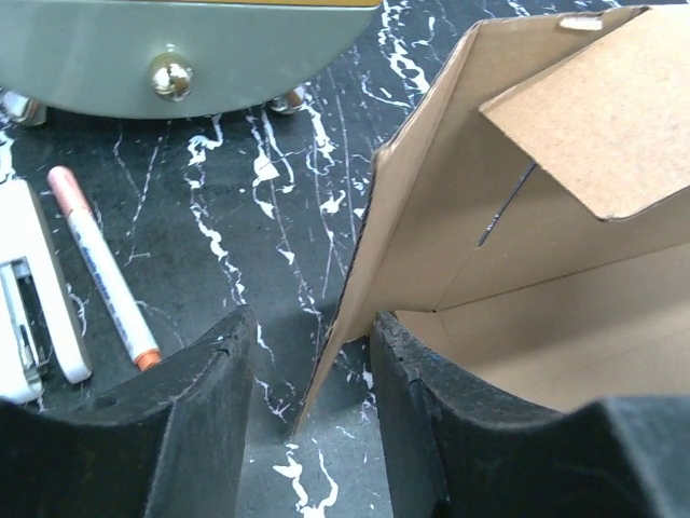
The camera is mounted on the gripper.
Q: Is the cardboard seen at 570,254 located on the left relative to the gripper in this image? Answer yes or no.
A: no
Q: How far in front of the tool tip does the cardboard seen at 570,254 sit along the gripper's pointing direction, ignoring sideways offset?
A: 0.104 m
